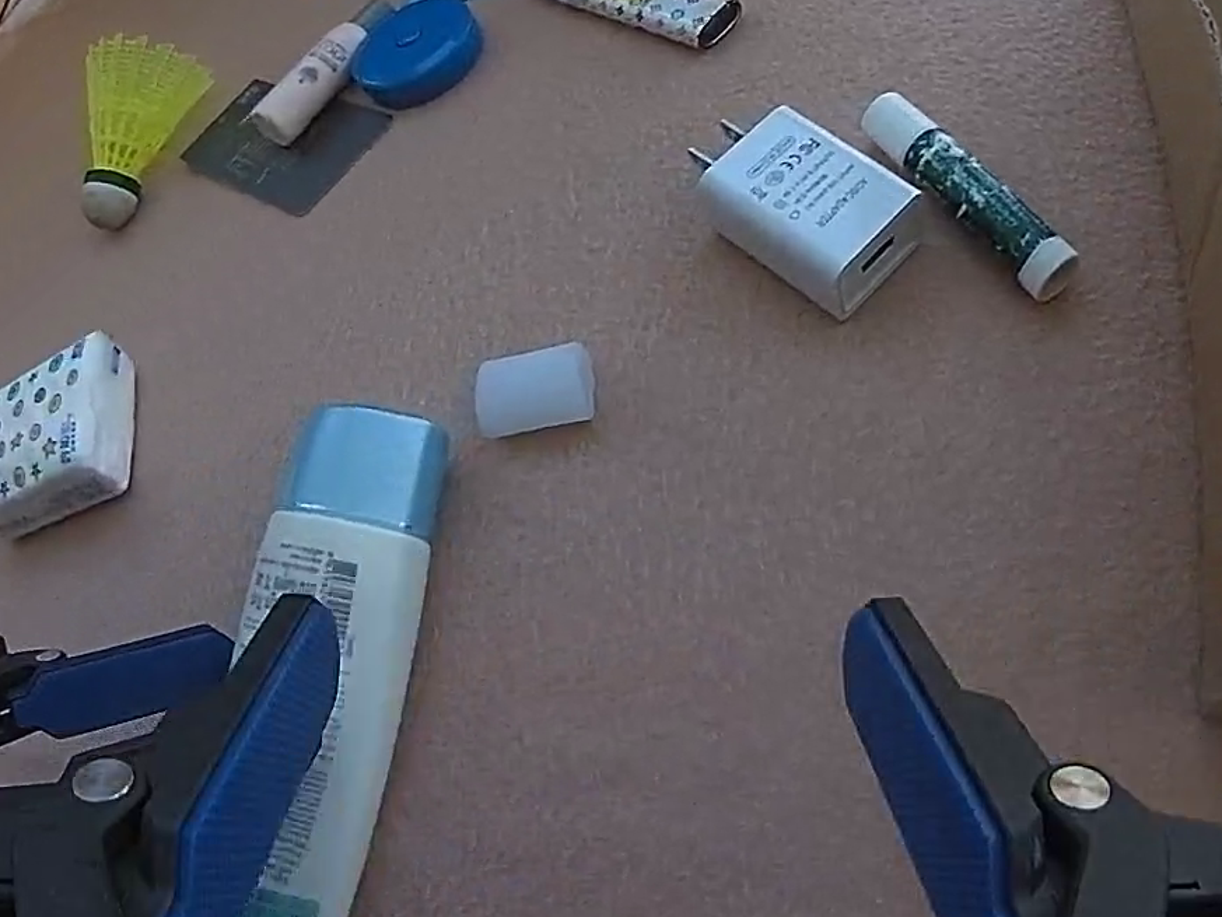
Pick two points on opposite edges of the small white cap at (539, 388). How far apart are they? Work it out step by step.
Real size ≈ 3.2 cm
Opposite edges: (474, 401), (594, 378)
Apparent size = √((594 - 474)² + (401 - 378)²) = 122 px
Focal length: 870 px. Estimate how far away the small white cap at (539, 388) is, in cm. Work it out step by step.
Distance = focal length · real size / apparent size = 870 · 3.2 / 122 = 22.8 cm
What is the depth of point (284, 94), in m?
0.300
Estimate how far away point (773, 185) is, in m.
0.204
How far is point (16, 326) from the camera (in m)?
0.338
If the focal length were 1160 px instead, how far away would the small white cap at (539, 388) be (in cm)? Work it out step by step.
Distance = focal length · real size / apparent size = 1160 · 3.2 / 122 = 30.4 cm
